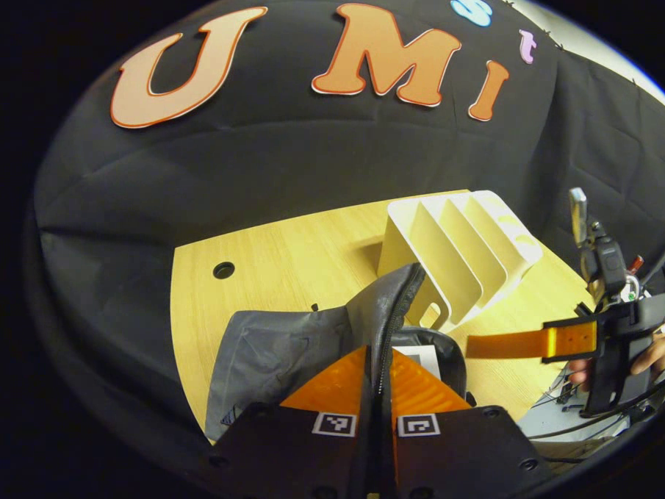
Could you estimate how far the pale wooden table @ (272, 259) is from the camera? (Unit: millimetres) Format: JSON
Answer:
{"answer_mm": 567}
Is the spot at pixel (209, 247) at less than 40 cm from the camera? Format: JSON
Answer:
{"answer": false}
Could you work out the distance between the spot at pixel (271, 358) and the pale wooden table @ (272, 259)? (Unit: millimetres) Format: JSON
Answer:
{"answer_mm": 292}
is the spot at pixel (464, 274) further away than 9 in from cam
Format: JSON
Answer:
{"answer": true}
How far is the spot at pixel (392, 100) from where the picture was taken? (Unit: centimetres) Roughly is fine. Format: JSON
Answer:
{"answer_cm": 46}
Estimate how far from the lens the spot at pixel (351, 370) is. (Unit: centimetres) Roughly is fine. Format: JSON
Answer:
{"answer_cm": 11}
